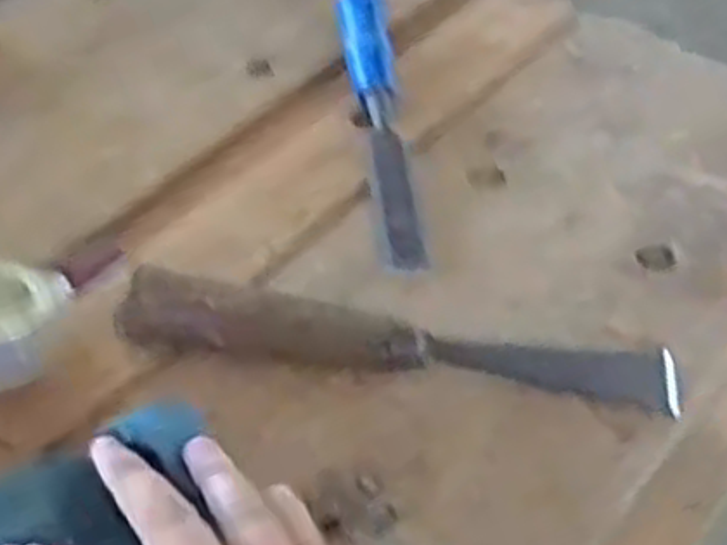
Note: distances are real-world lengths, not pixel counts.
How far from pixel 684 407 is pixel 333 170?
223 mm

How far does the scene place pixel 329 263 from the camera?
1.955 ft

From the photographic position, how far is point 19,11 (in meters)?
0.776

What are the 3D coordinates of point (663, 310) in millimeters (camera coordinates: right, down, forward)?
(149, 19, 595)

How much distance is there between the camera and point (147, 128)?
0.681m

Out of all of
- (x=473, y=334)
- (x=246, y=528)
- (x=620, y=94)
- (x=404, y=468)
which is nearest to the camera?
(x=246, y=528)

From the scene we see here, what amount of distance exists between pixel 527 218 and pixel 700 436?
160mm

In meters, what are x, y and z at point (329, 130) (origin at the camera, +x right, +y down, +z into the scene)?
(-0.019, -0.079, 0.675)

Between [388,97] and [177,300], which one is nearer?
[177,300]

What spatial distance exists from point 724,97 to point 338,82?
0.234 metres

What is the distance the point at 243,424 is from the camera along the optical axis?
519 millimetres

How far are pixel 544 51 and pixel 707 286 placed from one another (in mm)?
225

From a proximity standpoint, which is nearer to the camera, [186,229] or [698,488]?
[698,488]

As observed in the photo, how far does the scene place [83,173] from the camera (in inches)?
25.82

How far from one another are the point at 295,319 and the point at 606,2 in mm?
2188

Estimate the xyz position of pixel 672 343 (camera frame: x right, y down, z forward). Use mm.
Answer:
(149, 34, 579)

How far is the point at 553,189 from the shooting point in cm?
66.4

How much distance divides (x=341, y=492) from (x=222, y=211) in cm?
18.9

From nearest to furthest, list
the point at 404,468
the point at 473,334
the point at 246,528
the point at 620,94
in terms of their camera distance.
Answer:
the point at 246,528, the point at 404,468, the point at 473,334, the point at 620,94

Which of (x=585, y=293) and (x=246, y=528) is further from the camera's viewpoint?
(x=585, y=293)

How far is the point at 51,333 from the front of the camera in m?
0.533

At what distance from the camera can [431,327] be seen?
57.1 cm

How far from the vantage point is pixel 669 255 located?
2.052 feet
